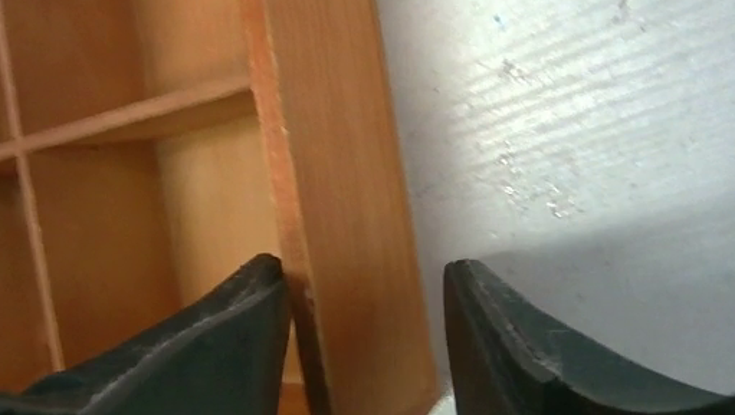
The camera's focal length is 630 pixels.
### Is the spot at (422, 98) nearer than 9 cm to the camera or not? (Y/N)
N

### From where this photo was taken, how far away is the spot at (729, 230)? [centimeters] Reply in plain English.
From the viewpoint of this photo, the spot at (729, 230) is 13.0 cm away.

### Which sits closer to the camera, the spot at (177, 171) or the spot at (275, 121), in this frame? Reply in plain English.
For the spot at (177, 171) versus the spot at (275, 121), closer to the camera is the spot at (275, 121).

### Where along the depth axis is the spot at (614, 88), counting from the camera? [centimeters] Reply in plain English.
The photo places the spot at (614, 88) at a depth of 13.8 cm.

